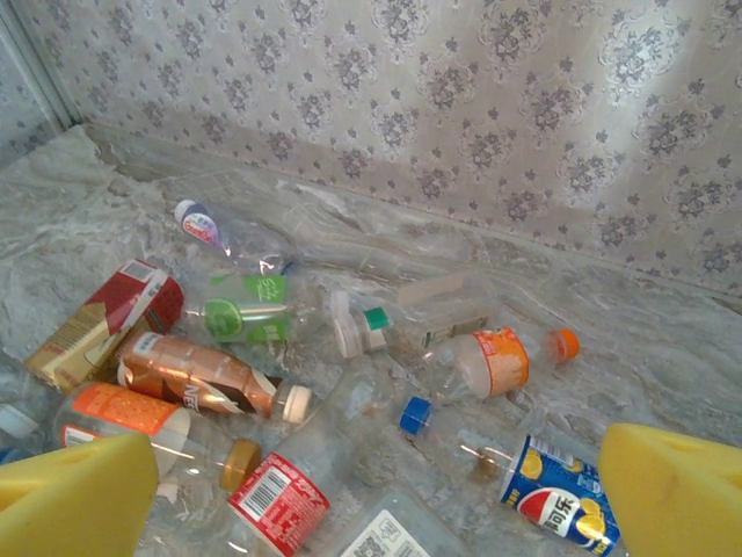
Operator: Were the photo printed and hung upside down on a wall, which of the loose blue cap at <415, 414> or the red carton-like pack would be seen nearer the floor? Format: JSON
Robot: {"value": "the red carton-like pack"}
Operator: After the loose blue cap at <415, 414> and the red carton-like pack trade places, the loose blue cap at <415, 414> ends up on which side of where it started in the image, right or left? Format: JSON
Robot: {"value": "left"}
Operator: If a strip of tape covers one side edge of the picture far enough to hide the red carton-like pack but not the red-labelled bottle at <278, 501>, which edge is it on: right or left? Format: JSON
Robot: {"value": "left"}
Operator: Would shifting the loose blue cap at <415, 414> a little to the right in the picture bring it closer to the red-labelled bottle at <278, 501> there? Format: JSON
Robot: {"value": "no"}
